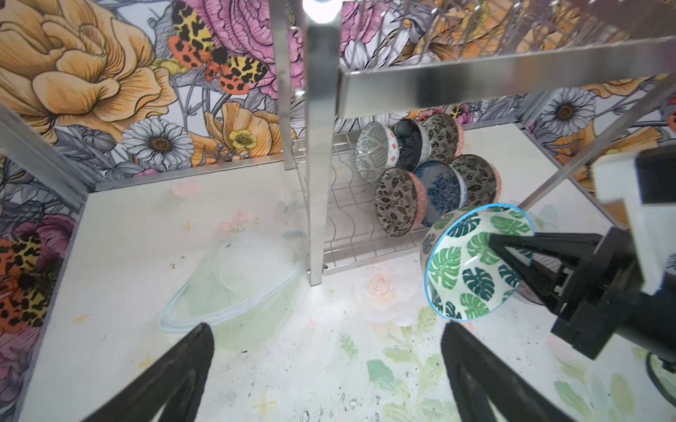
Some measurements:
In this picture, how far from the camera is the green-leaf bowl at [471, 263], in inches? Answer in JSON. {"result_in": 11}
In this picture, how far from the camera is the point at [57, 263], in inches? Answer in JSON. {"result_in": 18}
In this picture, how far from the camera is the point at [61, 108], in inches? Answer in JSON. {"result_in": 16}
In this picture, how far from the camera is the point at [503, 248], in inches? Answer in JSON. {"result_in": 10}
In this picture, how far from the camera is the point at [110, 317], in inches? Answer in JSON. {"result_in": 15}
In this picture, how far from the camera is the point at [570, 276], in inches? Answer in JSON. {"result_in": 8}
